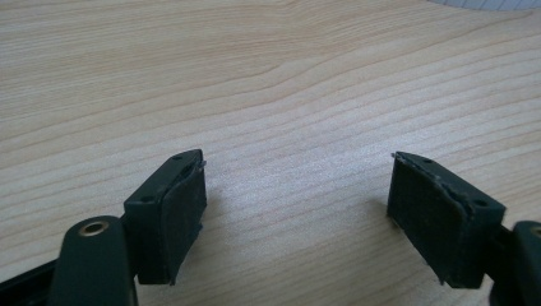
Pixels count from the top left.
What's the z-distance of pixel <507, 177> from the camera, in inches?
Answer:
4.7 in
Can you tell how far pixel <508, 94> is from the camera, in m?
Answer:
0.139 m
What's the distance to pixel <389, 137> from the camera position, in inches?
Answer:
5.0 in
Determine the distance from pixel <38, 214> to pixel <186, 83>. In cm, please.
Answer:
8.3 cm
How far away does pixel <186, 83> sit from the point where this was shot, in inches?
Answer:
5.5 in
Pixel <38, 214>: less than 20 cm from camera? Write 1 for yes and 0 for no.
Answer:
1
